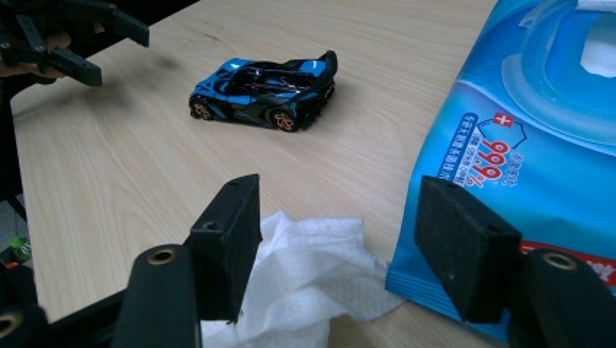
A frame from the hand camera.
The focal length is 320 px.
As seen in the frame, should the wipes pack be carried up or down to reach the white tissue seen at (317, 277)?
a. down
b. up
a. down
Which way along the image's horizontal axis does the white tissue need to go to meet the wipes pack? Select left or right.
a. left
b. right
b. right
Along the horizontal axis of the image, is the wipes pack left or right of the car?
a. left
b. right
b. right
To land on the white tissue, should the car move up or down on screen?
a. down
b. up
a. down
